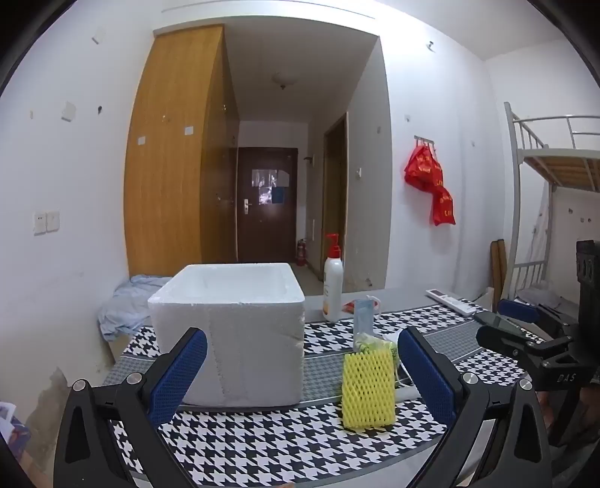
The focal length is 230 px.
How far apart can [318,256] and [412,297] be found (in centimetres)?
261.5

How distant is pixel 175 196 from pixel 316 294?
6.293 feet

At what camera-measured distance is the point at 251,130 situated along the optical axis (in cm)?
350.6

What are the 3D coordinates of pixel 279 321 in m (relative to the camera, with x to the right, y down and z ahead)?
(-0.023, 0.063, 0.238)

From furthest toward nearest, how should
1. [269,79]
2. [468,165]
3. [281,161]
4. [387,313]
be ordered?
[281,161] > [269,79] > [468,165] > [387,313]

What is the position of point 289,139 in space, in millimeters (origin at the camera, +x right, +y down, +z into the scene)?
(-219, -2147, 3661)

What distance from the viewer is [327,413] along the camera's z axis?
0.259 m

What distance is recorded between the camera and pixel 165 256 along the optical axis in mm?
1358

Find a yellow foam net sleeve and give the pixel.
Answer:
(368, 390)

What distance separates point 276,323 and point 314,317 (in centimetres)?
32.3

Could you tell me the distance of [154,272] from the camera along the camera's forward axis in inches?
53.68

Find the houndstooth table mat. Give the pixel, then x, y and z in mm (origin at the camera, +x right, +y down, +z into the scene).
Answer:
(262, 442), at (-47, 214, 208)

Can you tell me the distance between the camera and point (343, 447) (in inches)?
7.95

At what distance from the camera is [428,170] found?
4.311 ft

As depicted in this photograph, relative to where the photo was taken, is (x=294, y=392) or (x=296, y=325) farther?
(x=294, y=392)

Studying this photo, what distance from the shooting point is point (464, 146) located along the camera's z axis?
146.5 cm

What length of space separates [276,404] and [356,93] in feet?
7.924

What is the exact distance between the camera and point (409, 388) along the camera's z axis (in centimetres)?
28.0

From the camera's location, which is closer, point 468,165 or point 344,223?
point 468,165

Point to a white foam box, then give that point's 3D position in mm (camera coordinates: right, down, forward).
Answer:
(233, 330), at (-73, 74, 231)
